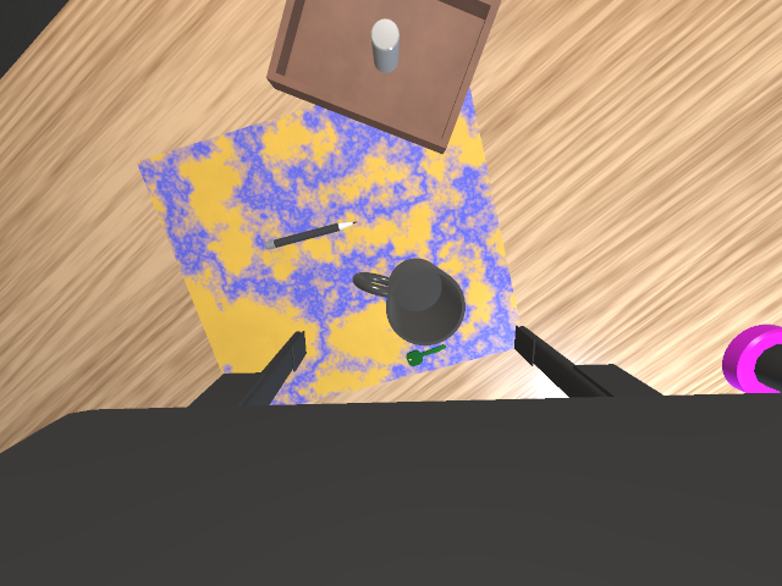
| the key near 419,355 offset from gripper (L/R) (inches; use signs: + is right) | +1 |
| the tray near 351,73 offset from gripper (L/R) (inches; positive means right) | -2 |
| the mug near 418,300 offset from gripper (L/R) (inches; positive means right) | +1 |
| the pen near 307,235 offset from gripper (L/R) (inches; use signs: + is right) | -4 |
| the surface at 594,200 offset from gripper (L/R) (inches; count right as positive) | +9 |
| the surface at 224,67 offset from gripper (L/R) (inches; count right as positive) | -7 |
